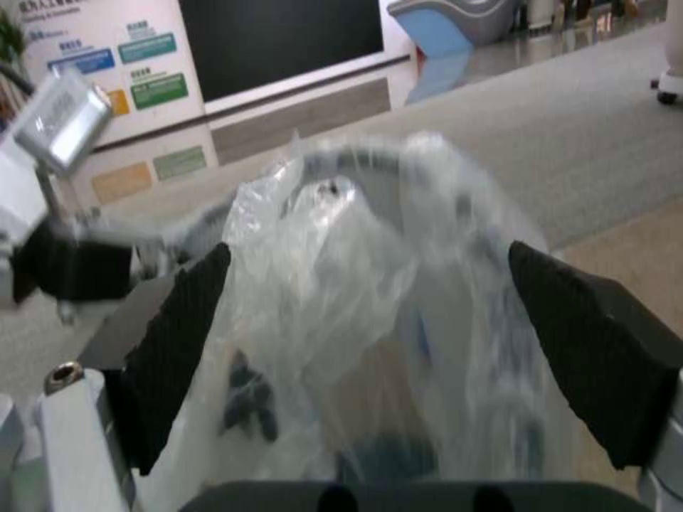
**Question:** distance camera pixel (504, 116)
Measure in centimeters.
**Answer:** 179.2 cm

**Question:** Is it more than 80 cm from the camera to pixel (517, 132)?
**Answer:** yep

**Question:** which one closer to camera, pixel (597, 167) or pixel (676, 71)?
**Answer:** pixel (597, 167)

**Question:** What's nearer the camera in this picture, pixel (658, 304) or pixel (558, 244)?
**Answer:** pixel (658, 304)

